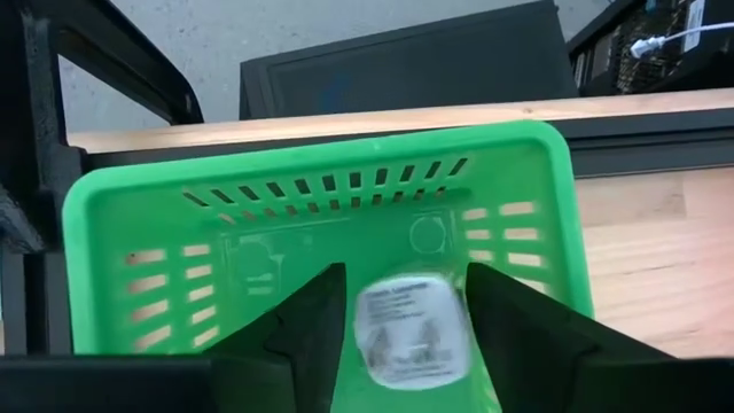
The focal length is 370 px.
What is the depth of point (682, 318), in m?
0.142
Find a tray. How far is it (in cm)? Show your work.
Location: (310, 161)
Edge pixels: (68, 264), (577, 216)
Apparent size = sqrt((577 - 68)**2 + (264 - 216)**2) = 511 px
Physical size ~ 11.2 cm
Distance = focal length * physical size / apparent size = 370 * 11.2 / 511 = 8.1 cm
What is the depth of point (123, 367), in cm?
3.5
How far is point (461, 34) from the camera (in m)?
0.505
